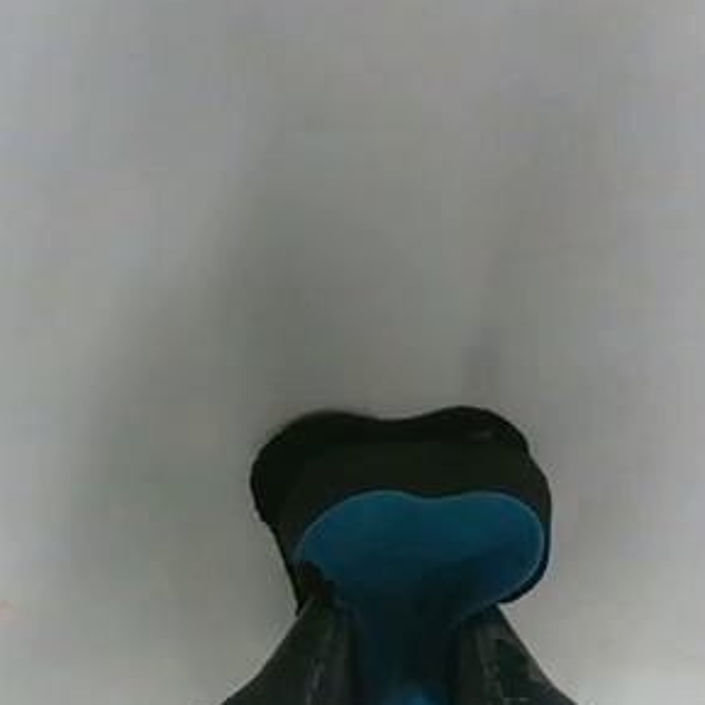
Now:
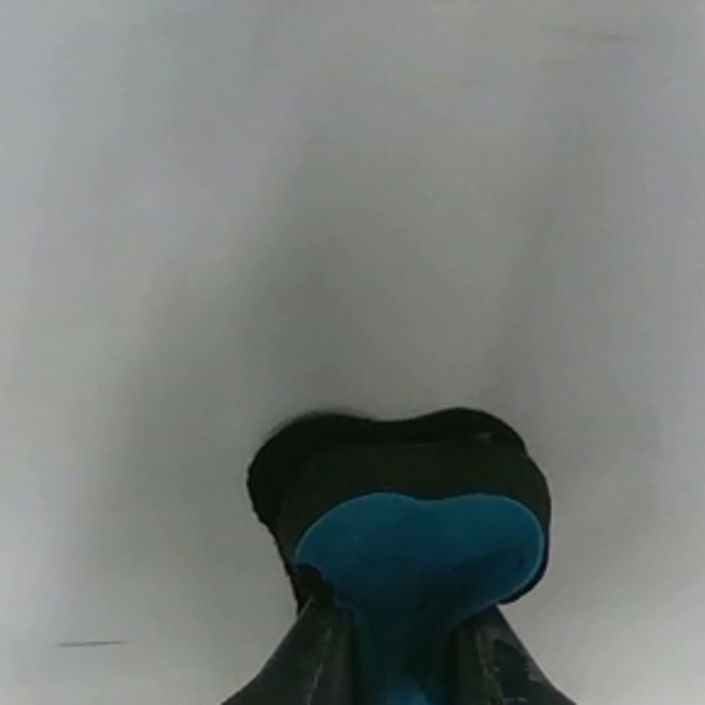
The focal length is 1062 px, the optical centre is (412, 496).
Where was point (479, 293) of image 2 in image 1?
[277, 202]
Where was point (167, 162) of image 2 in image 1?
out of view
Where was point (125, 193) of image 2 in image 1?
out of view
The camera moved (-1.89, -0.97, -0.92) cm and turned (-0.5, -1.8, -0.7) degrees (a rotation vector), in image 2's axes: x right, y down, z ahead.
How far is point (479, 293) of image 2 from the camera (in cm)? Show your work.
In image 1: (277, 202)
Lens distortion: small
With the camera's turn undone = (277, 202) rotated by (0.5, 1.8, 0.7) degrees = (314, 192)
Shift in x = 314 − 479 = -165 px
Pixels from centre = 314 − 412 = -98 px
Depth = (focal length × move right − pixels from centre × move ahead) / shift = (1062 × (-1.89) − (-98) × (-0.92)) / (-165) = (-2007.18 − 90.16) / (-165) = -2097.34 / (-165) = 12.7 cm
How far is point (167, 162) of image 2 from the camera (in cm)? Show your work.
In image 1: out of view, so can't triangulate
Estimated depth ≈ 11.5 cm
